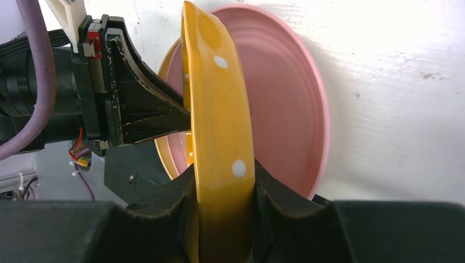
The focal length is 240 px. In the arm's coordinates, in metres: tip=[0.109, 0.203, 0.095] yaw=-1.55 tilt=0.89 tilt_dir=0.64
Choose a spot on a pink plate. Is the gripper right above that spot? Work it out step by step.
Pink plate: at (289, 112)
Spot straight below the gripper: (283, 135)
Offset right in the picture ≈ 0.004 m
Offset up in the picture ≈ 0.022 m
Picture right, in the arm's axes = (cos(yaw), sin(yaw)) = (cos(-1.55), sin(-1.55)) = (0.021, -1.000)
Picture up, in the arm's axes = (-sin(yaw), cos(yaw)) = (1.000, 0.021)
Move = offset right · picture right + offset up · picture up = 0.004 · (0.021, -1.000) + 0.022 · (1.000, 0.021) = (0.022, -0.004) m
Target = tip + move = (0.109, 0.203) + (0.022, -0.004) = (0.131, 0.199) m
Length of the move = √(0.022² + (-0.004)²) = 0.022 m
Lined up (within 0.02 m)? 0.022 ≥ 0.02, so no
